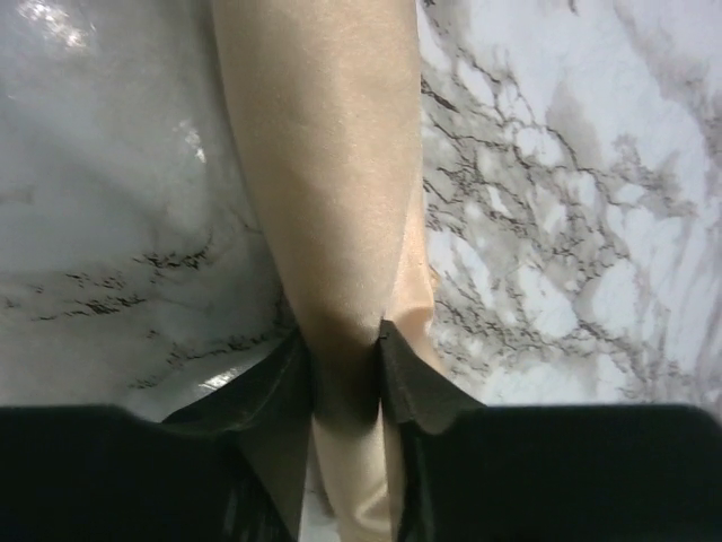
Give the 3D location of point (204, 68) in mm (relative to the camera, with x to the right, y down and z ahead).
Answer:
(-41, -53, 113)

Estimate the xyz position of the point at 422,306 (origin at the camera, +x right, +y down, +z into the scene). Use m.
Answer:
(0.022, 0.012, 0.164)

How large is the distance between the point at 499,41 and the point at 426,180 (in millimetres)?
58

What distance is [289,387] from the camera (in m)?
0.098

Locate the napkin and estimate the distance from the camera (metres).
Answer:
(327, 169), 0.102 metres

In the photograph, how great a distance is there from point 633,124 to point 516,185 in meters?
0.092

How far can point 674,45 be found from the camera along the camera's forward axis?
0.744 ft

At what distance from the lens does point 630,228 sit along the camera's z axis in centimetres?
25.8

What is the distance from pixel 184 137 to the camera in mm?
115

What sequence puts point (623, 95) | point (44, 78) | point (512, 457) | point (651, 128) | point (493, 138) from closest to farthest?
point (512, 457), point (44, 78), point (493, 138), point (623, 95), point (651, 128)

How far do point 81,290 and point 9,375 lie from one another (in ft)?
0.088

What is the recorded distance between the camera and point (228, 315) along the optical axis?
137 millimetres

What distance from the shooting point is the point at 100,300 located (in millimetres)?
116

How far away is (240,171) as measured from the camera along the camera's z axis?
0.126 meters

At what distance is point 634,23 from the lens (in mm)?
203

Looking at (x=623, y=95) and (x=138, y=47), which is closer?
(x=138, y=47)

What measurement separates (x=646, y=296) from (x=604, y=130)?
14.0 cm

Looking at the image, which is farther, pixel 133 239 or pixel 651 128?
pixel 651 128
